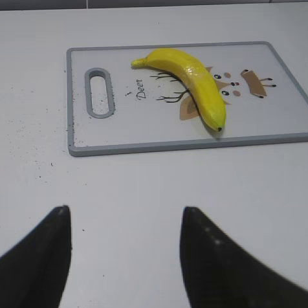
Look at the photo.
(1) Please report the distance between the fingertips and the board seen at (138, 120). (in centimeters) A rough figure will do. Format: JSON
Solution: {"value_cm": 33}
